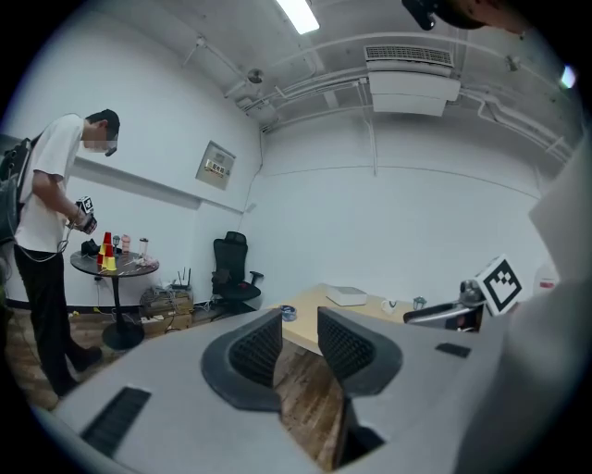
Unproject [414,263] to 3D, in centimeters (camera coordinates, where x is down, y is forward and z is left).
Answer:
(26.1, 111.4, -115.1)

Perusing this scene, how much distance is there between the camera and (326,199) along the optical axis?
1.65 m

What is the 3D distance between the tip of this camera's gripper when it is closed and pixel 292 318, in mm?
605

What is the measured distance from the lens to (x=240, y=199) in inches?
81.99

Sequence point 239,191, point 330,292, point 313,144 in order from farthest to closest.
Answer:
point 239,191 → point 313,144 → point 330,292

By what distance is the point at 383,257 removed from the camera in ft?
4.16

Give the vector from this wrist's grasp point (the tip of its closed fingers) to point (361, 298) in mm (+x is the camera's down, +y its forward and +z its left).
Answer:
(412, 834, -472)

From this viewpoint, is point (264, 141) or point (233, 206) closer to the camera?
point (233, 206)

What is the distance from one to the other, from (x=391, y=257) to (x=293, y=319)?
1.15 metres

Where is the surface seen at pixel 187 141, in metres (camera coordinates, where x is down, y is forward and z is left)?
(-1.165, 1.228, 1.338)

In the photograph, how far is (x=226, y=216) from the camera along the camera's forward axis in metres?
1.93

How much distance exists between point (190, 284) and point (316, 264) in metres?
1.65

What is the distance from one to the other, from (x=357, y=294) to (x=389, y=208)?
3.194 ft

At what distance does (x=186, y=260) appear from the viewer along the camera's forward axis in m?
1.54

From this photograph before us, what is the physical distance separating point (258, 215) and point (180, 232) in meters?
1.12

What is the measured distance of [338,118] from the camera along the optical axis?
5.677ft

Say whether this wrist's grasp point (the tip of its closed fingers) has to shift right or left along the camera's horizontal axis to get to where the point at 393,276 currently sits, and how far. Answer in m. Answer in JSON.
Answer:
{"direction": "right", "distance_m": 0.946}

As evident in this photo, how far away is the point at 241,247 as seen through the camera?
6.631ft

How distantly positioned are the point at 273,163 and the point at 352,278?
6.884 ft

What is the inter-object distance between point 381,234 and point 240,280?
1954mm

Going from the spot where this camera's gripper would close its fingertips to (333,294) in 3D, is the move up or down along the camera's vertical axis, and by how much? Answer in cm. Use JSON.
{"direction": "down", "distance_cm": 38.0}

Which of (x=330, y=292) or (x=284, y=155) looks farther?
(x=284, y=155)

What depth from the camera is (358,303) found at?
0.94 m

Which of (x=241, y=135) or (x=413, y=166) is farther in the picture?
(x=241, y=135)

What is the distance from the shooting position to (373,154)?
1.41 metres

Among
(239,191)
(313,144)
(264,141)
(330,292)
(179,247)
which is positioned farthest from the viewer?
(264,141)

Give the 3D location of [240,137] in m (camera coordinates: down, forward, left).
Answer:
(-1.607, 1.875, 0.925)
